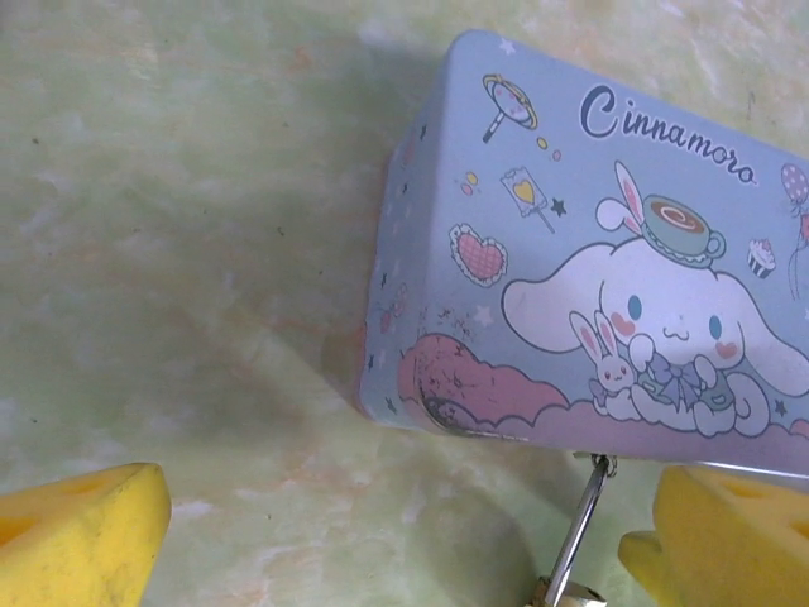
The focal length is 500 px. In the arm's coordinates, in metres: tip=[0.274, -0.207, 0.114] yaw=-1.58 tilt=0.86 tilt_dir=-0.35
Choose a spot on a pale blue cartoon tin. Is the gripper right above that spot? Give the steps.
Pale blue cartoon tin: pixel (569, 252)
Spot straight below the gripper: (312, 452)
Gap right in the image ≈ 0.061 m
Gap up in the image ≈ 0.062 m
Image right, in the arm's axes = (cos(yaw), sin(yaw)) = (cos(-1.58), sin(-1.58)) = (-0.009, -1.000)
Image up, in the arm's axes = (-sin(yaw), cos(yaw)) = (1.000, -0.009)
Move = gap right * image right + gap up * image up = 0.061 * (-0.009, -1.000) + 0.062 * (1.000, -0.009) = (0.061, -0.062) m
Goal = tip + move = (0.274, -0.207) + (0.061, -0.062) = (0.335, -0.269) m
Length of the move = sqrt(0.061^2 + (-0.062)^2) = 0.087 m
Lined up (within 0.02 m)? 0.087 >= 0.02, so no
